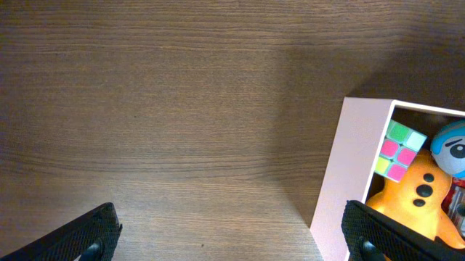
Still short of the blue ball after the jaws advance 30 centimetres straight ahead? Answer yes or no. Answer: No.
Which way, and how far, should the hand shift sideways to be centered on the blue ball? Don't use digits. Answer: Twenty-one centimetres to the right.
